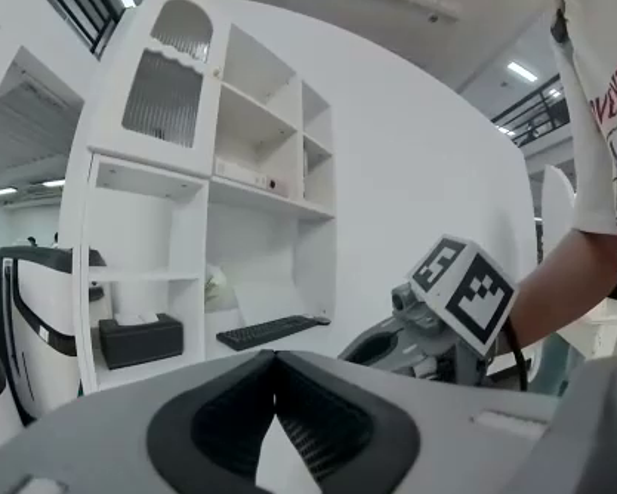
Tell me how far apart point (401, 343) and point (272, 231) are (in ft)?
3.23

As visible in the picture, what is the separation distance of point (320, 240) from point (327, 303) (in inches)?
12.48

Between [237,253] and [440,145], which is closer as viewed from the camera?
[237,253]

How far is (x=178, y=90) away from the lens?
0.43 m

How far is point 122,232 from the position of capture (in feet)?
3.44

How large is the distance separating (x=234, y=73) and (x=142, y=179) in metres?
0.70

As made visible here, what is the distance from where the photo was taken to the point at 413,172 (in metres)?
1.19

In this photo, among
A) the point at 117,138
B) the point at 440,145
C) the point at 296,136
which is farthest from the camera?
the point at 440,145

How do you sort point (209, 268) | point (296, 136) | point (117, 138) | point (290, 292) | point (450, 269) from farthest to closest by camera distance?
1. point (290, 292)
2. point (296, 136)
3. point (209, 268)
4. point (117, 138)
5. point (450, 269)

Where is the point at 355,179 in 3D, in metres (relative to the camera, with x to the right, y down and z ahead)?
(0.236, -0.328, 1.082)

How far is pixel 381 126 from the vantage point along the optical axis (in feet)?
4.01

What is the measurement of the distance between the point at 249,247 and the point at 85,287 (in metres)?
0.75

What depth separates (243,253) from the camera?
1.00 metres

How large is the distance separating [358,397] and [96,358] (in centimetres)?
65.6

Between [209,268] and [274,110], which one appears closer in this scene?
[209,268]

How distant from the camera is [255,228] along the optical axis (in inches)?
41.20

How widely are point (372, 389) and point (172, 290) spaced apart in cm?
67.9

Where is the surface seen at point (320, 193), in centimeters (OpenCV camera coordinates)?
(6.3, -27.3, 112.1)

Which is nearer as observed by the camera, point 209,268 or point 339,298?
point 209,268

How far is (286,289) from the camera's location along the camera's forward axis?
3.714 feet

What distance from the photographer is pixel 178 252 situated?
56.4cm

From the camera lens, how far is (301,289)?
117.7 cm

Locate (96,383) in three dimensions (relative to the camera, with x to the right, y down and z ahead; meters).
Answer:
(-0.417, 0.288, 0.288)
